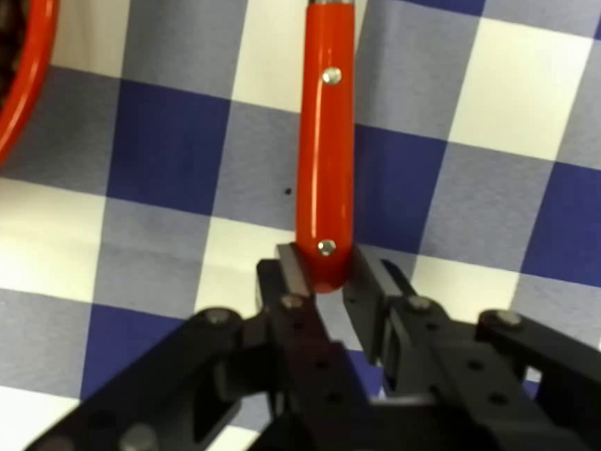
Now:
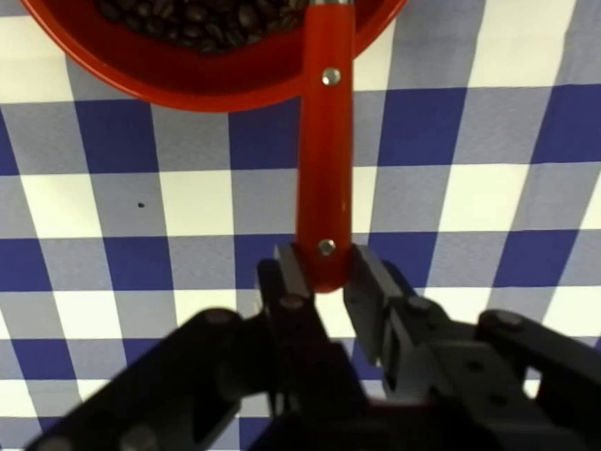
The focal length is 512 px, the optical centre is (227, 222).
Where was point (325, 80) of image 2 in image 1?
moved
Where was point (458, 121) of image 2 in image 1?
hidden
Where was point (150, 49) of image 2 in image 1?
out of view
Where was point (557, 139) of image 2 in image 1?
hidden
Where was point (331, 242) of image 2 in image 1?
moved
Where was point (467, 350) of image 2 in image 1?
on the gripper
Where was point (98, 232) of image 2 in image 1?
out of view
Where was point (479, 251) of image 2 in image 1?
out of view
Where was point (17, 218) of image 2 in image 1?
out of view
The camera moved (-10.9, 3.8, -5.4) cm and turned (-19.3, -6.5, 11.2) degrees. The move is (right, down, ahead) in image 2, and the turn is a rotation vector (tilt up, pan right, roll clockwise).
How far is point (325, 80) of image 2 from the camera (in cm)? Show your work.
Match in image 1: it moved, so can't triangulate
Depth by eye ≈ 14.7 cm
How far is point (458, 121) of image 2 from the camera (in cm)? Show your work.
Match in image 1: hidden, so can't triangulate
Depth by eye ≈ 26.5 cm
